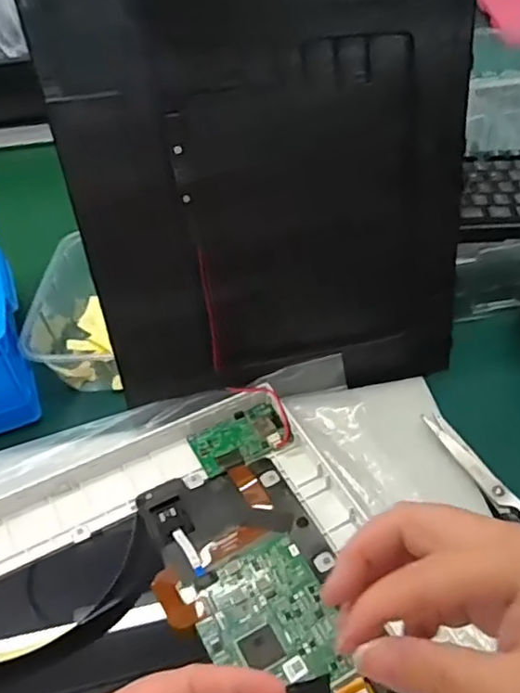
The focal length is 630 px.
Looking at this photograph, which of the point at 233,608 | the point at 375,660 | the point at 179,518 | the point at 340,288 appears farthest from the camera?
the point at 340,288

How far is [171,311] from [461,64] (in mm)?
234

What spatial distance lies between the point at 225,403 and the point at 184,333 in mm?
59

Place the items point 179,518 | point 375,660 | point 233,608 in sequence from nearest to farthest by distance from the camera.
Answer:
point 375,660
point 233,608
point 179,518

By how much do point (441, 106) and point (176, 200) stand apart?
0.17 metres

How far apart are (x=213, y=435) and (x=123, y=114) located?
20.6cm

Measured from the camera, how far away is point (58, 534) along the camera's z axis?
39.7 centimetres

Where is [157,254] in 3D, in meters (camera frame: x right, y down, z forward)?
(-0.061, -0.055, 0.401)

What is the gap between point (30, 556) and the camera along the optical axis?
388mm

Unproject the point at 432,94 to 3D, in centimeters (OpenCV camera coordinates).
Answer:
(10.5, -15.2, 38.4)

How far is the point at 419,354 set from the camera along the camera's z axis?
0.46 m

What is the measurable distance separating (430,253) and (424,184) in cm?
4.9

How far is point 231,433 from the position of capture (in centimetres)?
43.8

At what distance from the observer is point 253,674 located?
0.19 metres

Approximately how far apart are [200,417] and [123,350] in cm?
6.9

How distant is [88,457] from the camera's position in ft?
1.42

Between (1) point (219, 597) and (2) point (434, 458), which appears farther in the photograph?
(2) point (434, 458)

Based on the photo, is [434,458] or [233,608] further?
[434,458]

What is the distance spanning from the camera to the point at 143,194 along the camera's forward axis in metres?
0.38

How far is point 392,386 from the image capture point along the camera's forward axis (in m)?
0.47

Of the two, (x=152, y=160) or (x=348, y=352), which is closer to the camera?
(x=152, y=160)

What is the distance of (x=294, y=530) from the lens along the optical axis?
1.235ft

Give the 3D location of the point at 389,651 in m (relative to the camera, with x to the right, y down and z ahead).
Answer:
(0.040, 0.094, 0.184)
